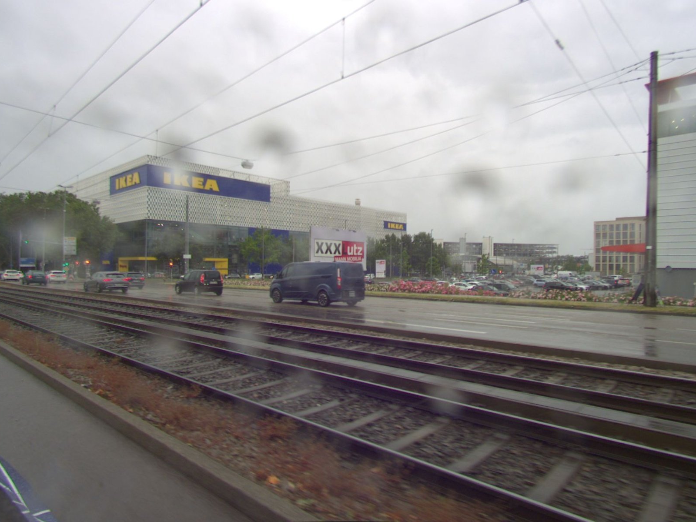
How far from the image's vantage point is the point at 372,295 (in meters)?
19.0

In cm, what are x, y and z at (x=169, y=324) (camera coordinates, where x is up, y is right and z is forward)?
(-182, -529, 1290)

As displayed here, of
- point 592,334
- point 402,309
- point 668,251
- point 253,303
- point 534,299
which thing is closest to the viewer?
point 592,334

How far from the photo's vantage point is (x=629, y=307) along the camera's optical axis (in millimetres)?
19593

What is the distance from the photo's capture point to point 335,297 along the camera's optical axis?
18300 millimetres

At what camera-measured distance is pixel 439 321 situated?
13.4 m

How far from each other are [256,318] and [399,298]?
15.3 meters

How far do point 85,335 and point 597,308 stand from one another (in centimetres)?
2029

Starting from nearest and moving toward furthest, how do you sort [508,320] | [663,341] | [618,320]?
[663,341] < [508,320] < [618,320]

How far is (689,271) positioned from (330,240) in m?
47.3

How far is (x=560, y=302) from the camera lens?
2194 centimetres

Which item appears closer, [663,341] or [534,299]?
[663,341]

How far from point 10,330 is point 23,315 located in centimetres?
599

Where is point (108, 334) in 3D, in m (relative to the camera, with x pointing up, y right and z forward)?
(-1.83, -6.14, 11.14)

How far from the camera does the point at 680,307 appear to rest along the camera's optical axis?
760 inches

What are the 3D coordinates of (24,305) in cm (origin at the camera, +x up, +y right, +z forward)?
(-192, -1430, 1920)

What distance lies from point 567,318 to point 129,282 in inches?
1027

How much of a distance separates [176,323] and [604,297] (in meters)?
22.9

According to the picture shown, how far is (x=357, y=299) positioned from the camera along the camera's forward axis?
18.1 metres

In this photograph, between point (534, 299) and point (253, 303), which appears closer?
point (253, 303)

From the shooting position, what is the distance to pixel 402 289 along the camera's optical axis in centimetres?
3456

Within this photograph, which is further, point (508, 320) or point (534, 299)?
point (534, 299)

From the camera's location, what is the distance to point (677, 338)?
10.3 metres
